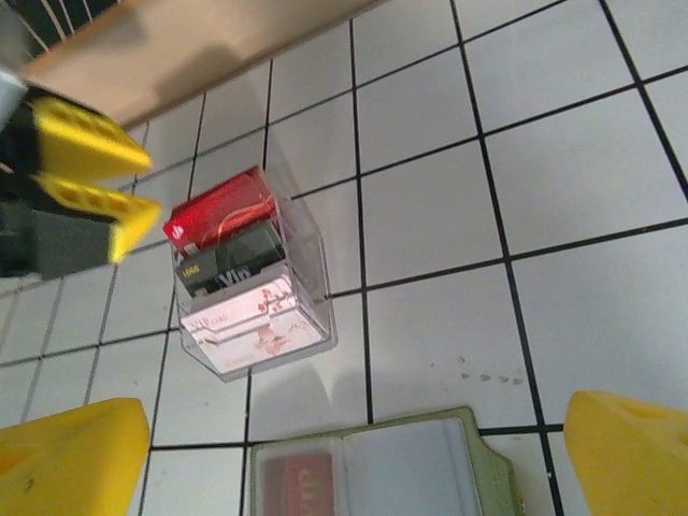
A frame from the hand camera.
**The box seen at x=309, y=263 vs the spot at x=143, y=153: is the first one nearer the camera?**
No.

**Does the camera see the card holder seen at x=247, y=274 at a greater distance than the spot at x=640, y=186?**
Yes.

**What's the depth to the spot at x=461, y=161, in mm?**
The camera is 309 millimeters from the spot at x=461, y=161.

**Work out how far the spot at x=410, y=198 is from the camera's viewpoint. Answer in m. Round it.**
Looks like 0.32 meters.

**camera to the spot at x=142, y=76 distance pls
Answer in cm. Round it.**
54 centimeters or so.

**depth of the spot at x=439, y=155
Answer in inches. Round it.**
13 inches from the camera.

